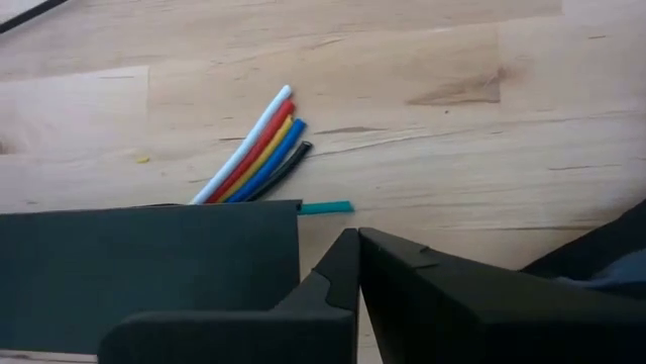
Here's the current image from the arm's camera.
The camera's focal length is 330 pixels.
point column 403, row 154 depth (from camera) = 14.3 cm.
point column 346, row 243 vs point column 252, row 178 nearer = Point column 346, row 243.
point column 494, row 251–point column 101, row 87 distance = 21.4 cm.
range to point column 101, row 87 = 18.0 cm.
